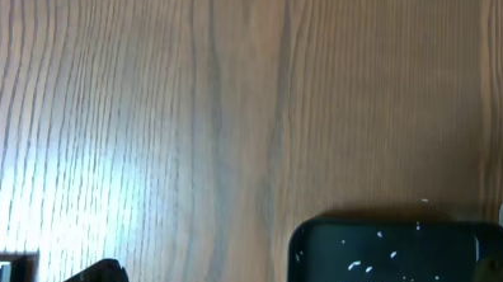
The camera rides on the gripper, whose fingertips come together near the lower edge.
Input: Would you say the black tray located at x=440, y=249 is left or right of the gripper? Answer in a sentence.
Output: Relative to my fingers, the black tray located at x=440, y=249 is on my right.
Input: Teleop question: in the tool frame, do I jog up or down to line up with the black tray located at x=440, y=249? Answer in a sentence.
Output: In the gripper's frame, the vertical direction toward the black tray located at x=440, y=249 is down.
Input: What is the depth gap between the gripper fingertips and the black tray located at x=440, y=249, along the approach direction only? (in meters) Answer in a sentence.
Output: The approach depth from the fingertips to the black tray located at x=440, y=249 is about 0.217 meters.
